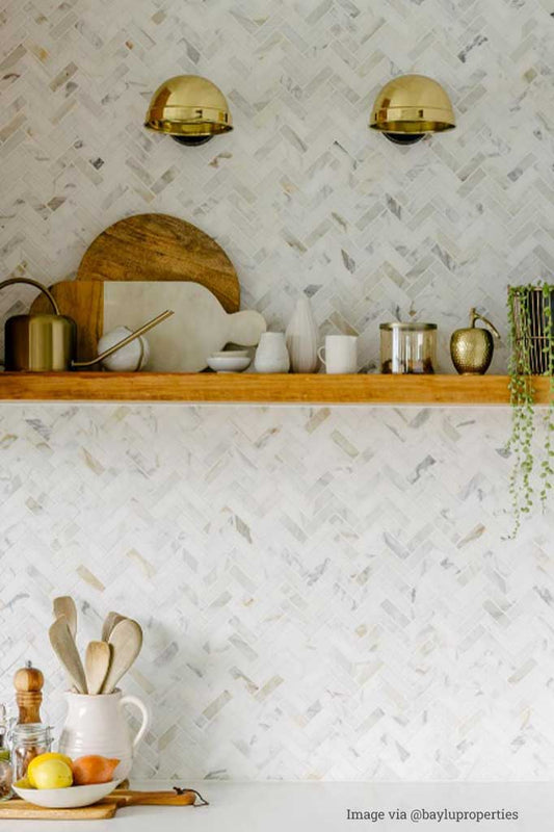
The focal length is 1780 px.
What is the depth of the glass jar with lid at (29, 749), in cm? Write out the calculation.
Opposite edges: (19, 723), (19, 781)
Actual span ≈ 11.7 cm
Span in pixels = 781 − 723 = 58 px
Distance from the camera = focal length × actual span / span in pixels = 1780 × 11.7 / 58 = 359.1 cm
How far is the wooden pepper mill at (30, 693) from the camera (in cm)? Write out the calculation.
Opposite edges: (29, 662), (29, 724)
Actual span ≈ 13.0 cm
Span in pixels = 724 − 662 = 62 px
Distance from the camera = focal length × actual span / span in pixels = 1780 × 13.0 / 62 = 373.2 cm
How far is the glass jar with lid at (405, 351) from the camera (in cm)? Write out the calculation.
Opposite edges: (379, 348), (436, 348)
Actual span ≈ 11.9 cm
Span in pixels = 436 − 379 = 57 px
Distance from the camera = focal length × actual span / span in pixels = 1780 × 11.9 / 57 = 371.6 cm
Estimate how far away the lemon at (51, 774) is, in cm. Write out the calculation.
Opposite edges: (31, 773), (72, 773)
Actual span ≈ 8.0 cm
Span in pixels = 72 − 31 = 41 px
Distance from the camera = focal length × actual span / span in pixels = 1780 × 8.0 / 41 = 347.3 cm
